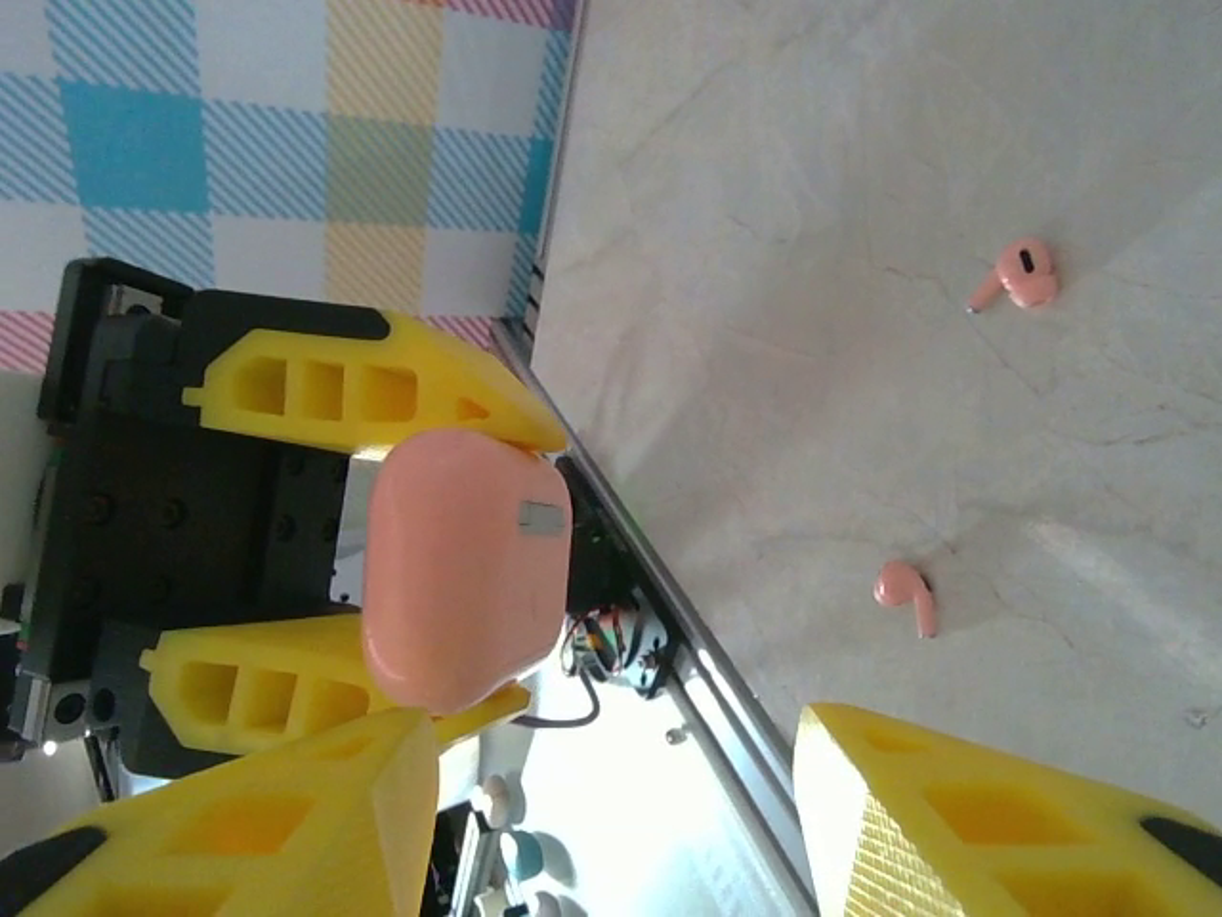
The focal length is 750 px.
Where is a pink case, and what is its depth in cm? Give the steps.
Pixel: (468, 511)
Endpoints: (457, 711), (475, 433)
Apparent size = √((475 − 457)² + (711 − 433)²) = 279 px
Actual size ≈ 4.3 cm
Depth = focal length × actual size / apparent size = 750 × 4.3 / 279 = 11.6 cm
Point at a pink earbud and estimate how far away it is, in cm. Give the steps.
Pixel: (1024, 272)
Endpoints: (1008, 247), (1013, 300)
Apparent size = √((1013 − 1008)² + (300 − 247)²) = 53 px
Actual size ≈ 1.7 cm
Depth = focal length × actual size / apparent size = 750 × 1.7 / 53 = 24.1 cm
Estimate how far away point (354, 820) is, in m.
0.07
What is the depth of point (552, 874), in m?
0.71
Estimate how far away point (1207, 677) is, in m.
0.21
